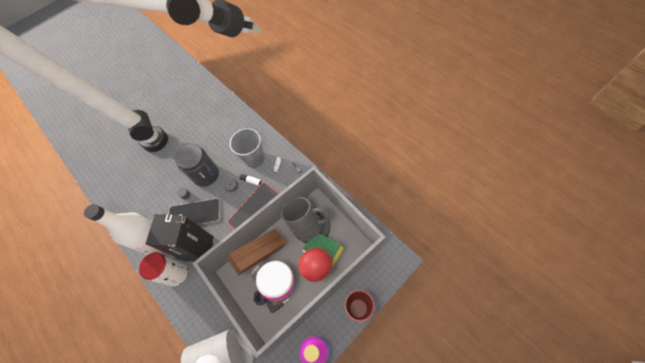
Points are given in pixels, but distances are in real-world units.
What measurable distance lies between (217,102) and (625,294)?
5.886 ft

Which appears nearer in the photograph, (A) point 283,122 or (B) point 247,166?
(B) point 247,166

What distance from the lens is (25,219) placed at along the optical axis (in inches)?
65.90

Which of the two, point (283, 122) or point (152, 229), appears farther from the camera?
point (283, 122)

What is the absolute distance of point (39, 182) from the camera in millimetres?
1767

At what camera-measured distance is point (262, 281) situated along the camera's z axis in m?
0.722

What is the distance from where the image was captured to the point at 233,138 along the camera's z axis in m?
0.924

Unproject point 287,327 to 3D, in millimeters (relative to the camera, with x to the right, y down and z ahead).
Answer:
(-74, 311, 675)

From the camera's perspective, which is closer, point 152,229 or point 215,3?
point 152,229

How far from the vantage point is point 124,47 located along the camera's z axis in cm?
127.5

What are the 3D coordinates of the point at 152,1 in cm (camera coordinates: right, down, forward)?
(-34.5, -36.4, 64.2)

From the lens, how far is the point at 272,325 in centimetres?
78.6

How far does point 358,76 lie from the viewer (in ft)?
6.292

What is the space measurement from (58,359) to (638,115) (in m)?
2.906

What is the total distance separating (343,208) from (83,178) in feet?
2.775

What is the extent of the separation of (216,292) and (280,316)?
17.8cm

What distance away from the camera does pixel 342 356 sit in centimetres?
128.9
